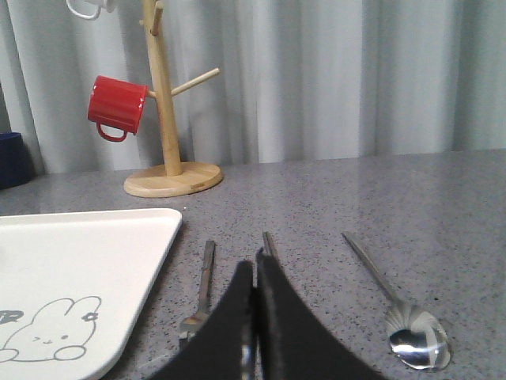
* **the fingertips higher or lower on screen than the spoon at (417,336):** higher
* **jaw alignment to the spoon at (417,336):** right: 4 inches / down: 4 inches
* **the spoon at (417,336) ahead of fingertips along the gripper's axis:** 4 inches
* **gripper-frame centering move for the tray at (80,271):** left: 6 inches / down: 5 inches
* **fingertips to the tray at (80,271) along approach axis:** 8 inches
